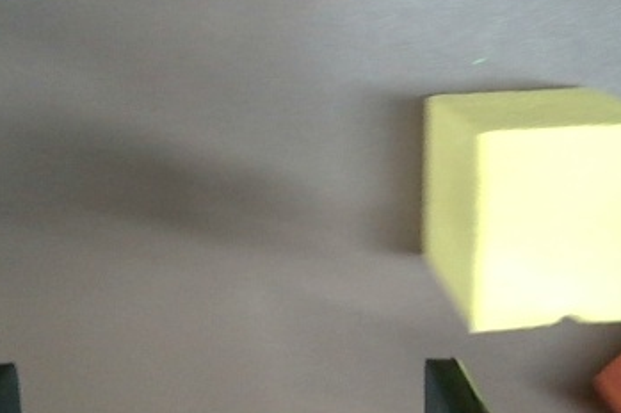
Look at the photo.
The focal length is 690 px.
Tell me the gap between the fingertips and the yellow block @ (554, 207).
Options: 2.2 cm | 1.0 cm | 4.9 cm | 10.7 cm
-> 10.7 cm
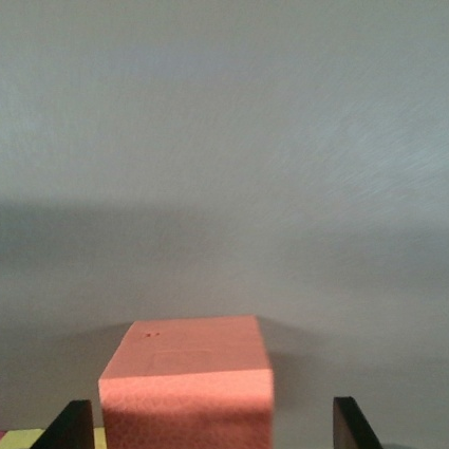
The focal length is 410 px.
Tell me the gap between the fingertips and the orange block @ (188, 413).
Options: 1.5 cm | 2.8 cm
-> 2.8 cm
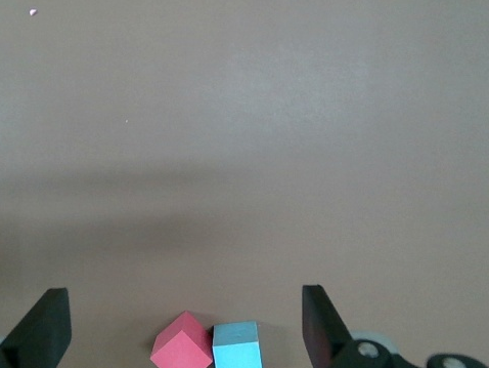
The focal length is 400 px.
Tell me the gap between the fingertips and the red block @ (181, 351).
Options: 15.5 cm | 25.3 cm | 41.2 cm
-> 41.2 cm
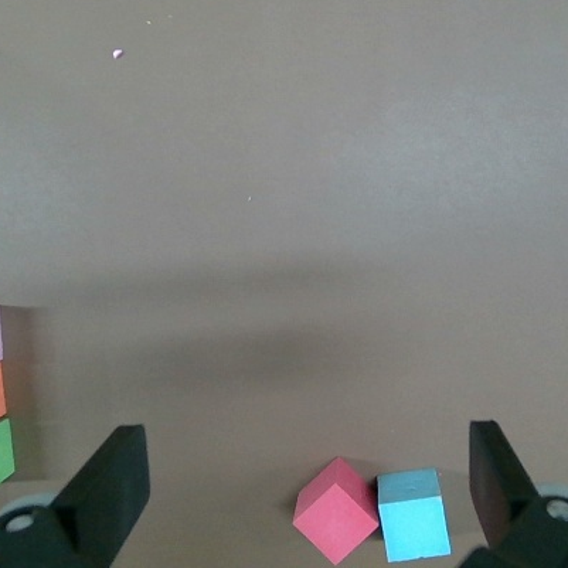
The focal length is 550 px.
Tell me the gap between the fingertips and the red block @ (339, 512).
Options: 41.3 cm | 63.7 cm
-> 41.3 cm
